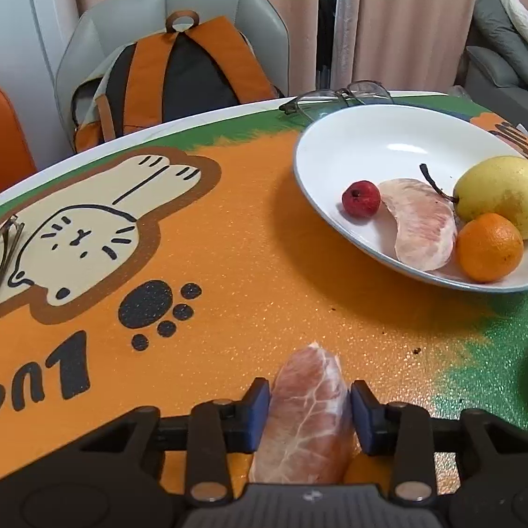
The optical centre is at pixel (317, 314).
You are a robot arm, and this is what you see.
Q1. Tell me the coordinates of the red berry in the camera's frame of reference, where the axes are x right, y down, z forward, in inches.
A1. (1.2, -2.7, 8.3)

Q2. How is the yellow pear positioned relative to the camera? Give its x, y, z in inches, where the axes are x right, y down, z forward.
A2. (4.8, -2.7, 7.2)

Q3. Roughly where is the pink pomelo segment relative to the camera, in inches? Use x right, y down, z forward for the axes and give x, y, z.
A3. (0.0, 1.7, 5.2)

